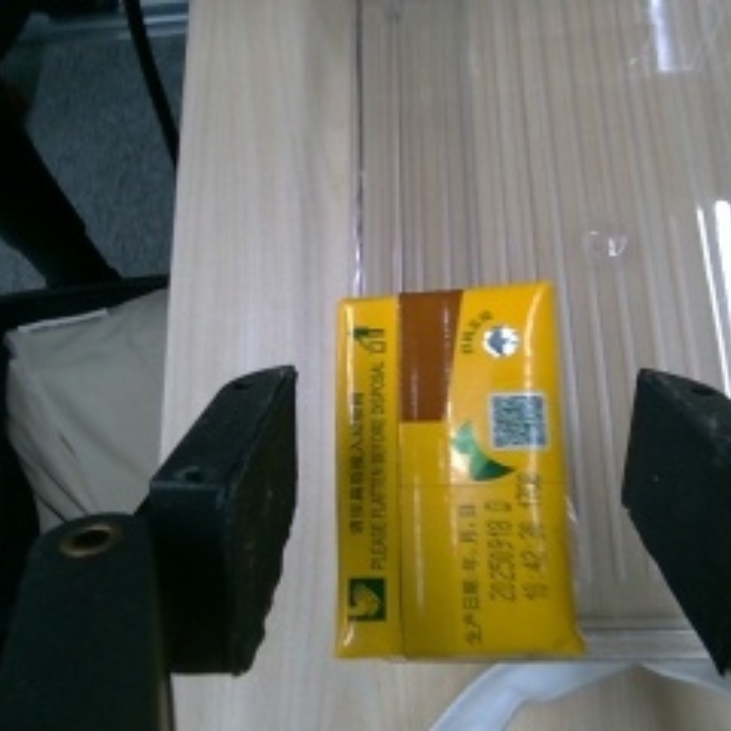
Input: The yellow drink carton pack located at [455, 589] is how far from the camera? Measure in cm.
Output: 10.6 cm
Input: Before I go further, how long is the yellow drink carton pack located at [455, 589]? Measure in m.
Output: 0.060 m
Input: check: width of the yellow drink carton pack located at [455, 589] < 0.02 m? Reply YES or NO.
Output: NO
